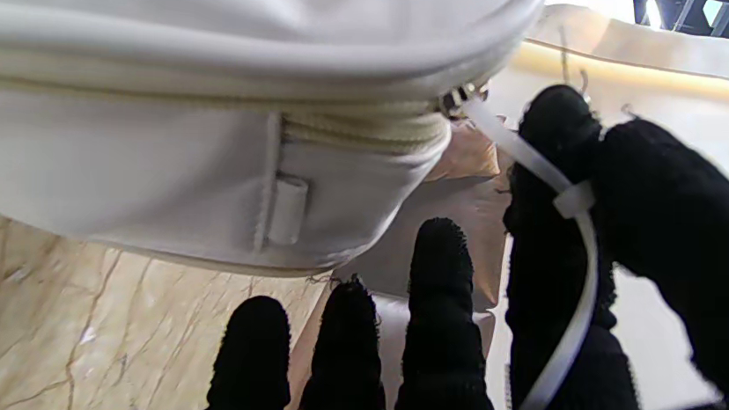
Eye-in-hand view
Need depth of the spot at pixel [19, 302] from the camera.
Its depth is about 209 millimeters.

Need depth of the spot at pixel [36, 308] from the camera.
Its depth is about 217 millimeters.

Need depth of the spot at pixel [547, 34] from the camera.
Its depth is about 1054 millimeters.

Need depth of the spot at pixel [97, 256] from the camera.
Its depth is about 243 millimeters.

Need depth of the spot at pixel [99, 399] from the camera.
Its depth is about 270 millimeters.

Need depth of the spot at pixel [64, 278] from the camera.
Its depth is about 227 millimeters.

